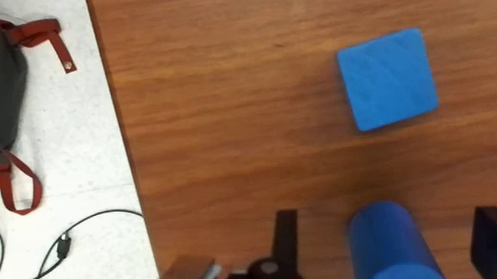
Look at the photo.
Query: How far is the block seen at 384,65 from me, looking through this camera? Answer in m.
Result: 0.151 m.
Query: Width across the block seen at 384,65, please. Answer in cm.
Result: 2.8 cm.
